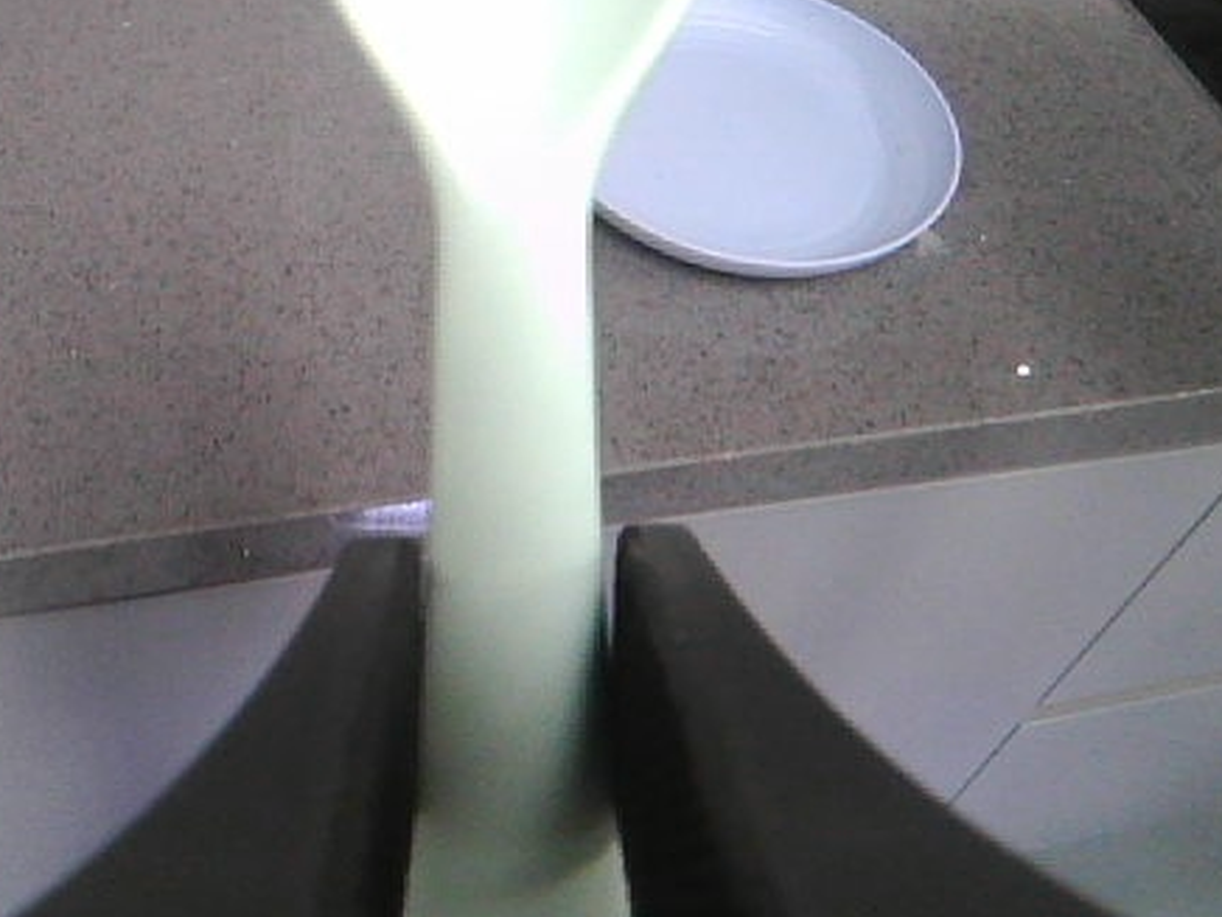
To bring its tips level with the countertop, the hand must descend 14.0 inches.
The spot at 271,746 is 15.2 inches above the countertop.
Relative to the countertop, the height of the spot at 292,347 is 0.0 inches.
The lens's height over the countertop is 18.3 inches.
